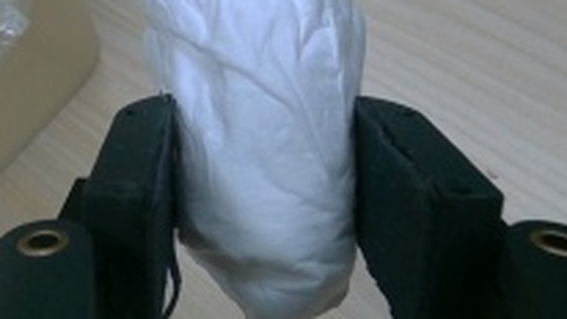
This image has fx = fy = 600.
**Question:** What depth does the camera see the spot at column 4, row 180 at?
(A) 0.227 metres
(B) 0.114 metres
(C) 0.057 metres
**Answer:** A

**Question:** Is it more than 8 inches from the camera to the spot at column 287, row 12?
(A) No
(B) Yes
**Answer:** A

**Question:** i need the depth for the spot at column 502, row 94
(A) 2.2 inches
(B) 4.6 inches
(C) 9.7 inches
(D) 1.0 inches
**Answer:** C

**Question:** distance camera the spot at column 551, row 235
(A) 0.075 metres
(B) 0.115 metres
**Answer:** A

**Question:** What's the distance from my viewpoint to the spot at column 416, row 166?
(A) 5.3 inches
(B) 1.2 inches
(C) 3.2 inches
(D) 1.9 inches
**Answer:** C

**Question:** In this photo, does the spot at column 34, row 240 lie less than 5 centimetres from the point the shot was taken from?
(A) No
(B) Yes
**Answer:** A

